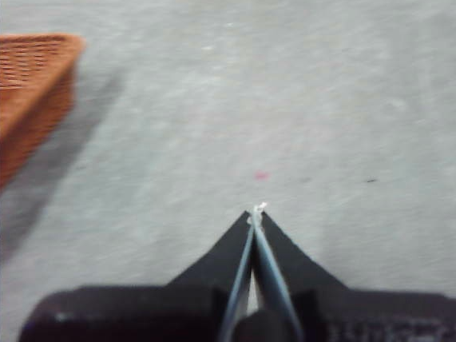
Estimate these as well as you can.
The basket at <34, 62> lies roughly 36.7 cm from the fingertips.
